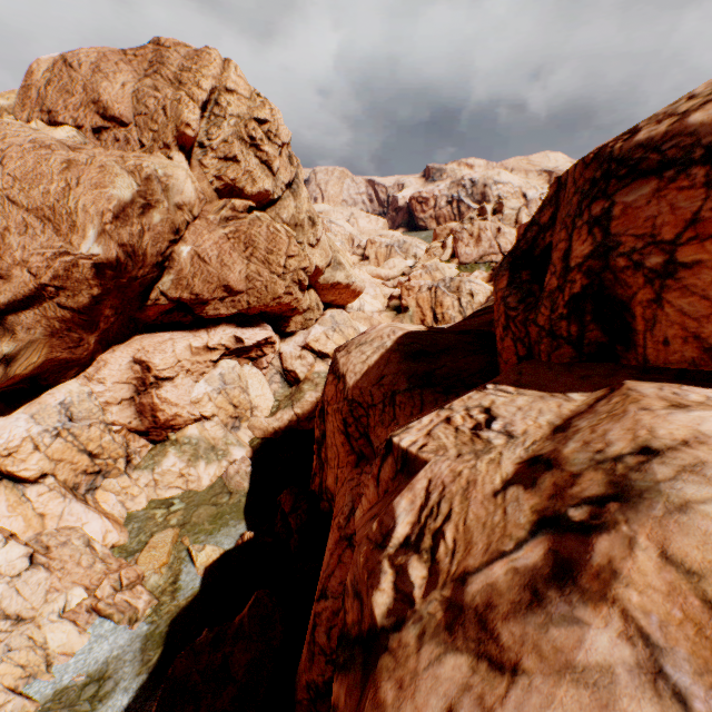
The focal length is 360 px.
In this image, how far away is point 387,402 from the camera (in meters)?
15.8

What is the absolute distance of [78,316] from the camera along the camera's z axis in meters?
23.1

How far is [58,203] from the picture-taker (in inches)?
803

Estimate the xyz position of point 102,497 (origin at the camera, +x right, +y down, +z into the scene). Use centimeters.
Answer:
(-1878, 1053, 2642)

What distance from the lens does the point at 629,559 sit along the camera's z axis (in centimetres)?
366

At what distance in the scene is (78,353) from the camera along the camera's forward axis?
24844mm

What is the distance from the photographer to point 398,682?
4.04 meters

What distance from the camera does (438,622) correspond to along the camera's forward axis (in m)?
4.35

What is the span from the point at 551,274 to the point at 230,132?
1292 inches

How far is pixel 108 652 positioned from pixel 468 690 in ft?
73.7

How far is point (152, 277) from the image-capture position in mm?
28062

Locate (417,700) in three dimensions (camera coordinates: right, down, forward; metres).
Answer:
(0.65, 3.64, 3.77)

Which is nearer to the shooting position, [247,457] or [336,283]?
[247,457]

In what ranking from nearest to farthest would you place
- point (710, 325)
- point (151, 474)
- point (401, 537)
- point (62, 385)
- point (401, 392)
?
point (401, 537) → point (710, 325) → point (401, 392) → point (62, 385) → point (151, 474)

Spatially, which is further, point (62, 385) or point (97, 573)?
point (62, 385)

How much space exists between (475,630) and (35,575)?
25407mm

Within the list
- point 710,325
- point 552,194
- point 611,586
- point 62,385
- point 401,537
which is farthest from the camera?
point 62,385

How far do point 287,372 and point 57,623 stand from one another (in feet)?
83.5

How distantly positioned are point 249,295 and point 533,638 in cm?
3235

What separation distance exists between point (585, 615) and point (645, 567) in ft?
2.53

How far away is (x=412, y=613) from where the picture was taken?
470 centimetres

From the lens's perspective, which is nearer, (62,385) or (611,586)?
(611,586)

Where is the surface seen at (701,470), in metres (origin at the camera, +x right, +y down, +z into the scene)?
(4.01, 1.33, 4.14)
